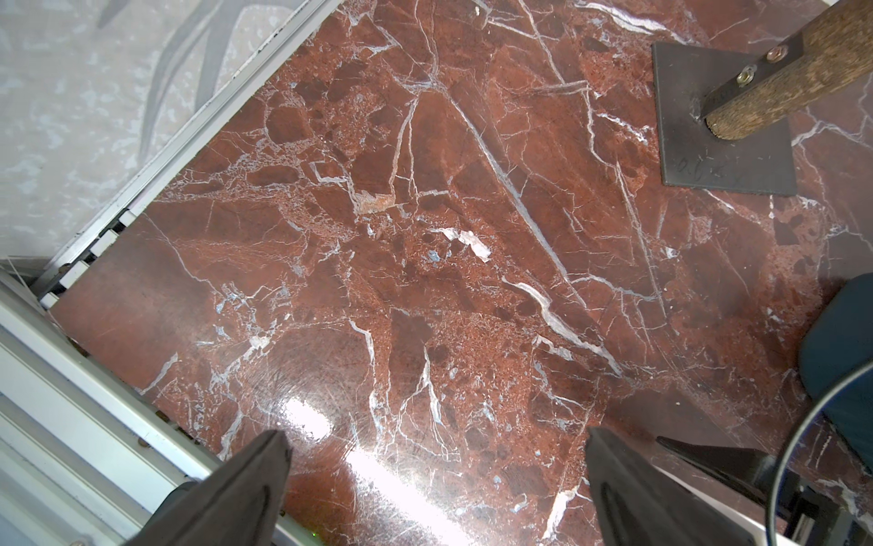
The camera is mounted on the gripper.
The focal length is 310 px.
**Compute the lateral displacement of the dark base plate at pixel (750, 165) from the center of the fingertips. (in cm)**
Maybe 31.1 cm to the right.

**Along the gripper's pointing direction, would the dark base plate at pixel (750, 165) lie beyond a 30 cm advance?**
No

